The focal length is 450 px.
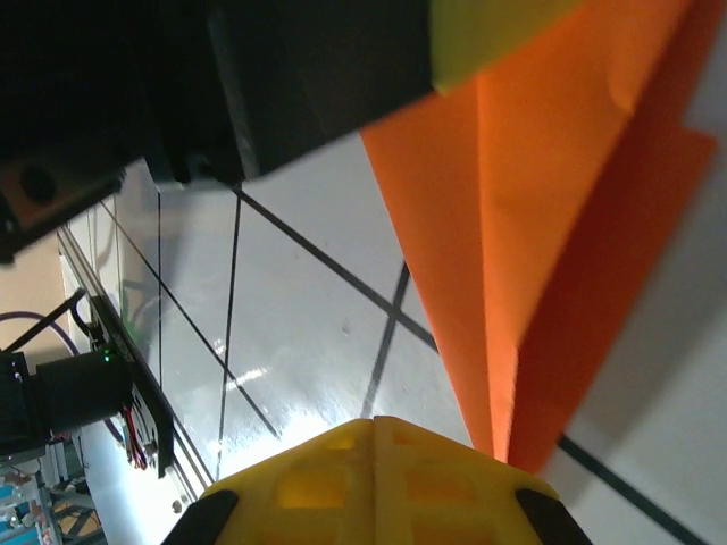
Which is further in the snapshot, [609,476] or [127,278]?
[127,278]

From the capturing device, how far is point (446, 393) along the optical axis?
125mm

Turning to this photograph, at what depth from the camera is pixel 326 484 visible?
7.1 centimetres

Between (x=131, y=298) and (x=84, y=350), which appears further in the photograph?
(x=84, y=350)

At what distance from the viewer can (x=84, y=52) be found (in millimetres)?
67

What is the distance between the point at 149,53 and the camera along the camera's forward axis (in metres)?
0.071

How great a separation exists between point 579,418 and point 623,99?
0.065 metres

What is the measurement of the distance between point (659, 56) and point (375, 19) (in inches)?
1.97

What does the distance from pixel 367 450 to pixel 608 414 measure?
0.053 meters

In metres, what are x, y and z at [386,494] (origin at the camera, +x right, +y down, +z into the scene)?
(0.003, 0.030, 0.062)

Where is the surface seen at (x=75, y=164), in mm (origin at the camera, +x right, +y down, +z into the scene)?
(-46, -18, 71)

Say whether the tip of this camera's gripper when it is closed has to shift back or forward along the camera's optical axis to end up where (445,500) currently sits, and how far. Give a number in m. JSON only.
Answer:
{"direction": "back", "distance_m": 0.020}

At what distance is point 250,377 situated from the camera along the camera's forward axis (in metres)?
0.221

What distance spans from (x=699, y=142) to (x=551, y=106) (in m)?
0.026

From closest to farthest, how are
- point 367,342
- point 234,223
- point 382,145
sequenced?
point 382,145 < point 367,342 < point 234,223

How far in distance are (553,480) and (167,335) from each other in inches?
10.80

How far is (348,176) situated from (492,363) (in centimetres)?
7.1

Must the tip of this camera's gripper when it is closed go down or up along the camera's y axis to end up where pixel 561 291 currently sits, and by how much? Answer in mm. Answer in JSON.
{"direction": "up", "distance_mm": 31}

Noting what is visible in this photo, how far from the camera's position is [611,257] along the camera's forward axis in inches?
3.41

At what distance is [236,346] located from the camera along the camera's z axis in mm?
227

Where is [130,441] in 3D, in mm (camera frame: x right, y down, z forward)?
(-208, 146, 397)

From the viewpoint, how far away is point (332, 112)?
0.068 meters

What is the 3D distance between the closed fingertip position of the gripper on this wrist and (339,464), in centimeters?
2.3

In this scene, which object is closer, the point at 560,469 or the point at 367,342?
the point at 560,469

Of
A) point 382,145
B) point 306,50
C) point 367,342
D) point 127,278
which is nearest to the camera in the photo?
point 306,50

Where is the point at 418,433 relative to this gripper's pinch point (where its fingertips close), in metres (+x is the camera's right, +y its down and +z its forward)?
(0.008, -0.006, -0.012)

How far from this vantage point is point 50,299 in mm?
651
